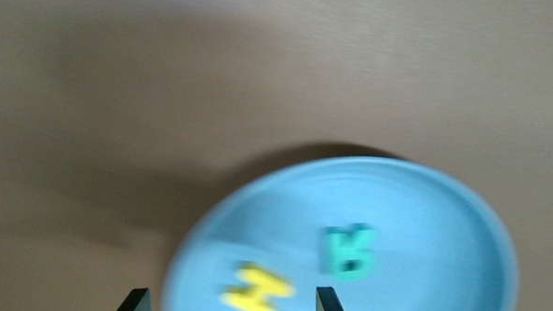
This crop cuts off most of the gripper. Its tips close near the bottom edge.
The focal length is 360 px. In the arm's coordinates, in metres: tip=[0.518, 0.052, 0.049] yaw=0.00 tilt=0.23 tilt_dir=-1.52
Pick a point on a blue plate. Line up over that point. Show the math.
Blue plate: pixel (415, 254)
Where the gripper would land: (236, 243)
Error right in the picture ≈ 0.108 m
Error up in the picture ≈ -0.013 m
Picture right, in the arm's axes = (cos(yaw), sin(yaw)) = (cos(0.00), sin(0.00)) = (1.000, 0.000)
Picture up, in the arm's axes = (-sin(yaw), cos(yaw)) = (0.000, 1.000)
Move = error right × picture right + error up × picture up = 0.108 × (1.000, 0.000) + (-0.013) × (0.000, 1.000) = (0.108, -0.013) m
Target = tip + move = (0.518, 0.052) + (0.108, -0.013) = (0.626, 0.039) m
Length of the move = √(0.108² + (-0.013)²) = 0.109 m
Lined up already (within 0.02 m)? 0.109 ≥ 0.02, so no
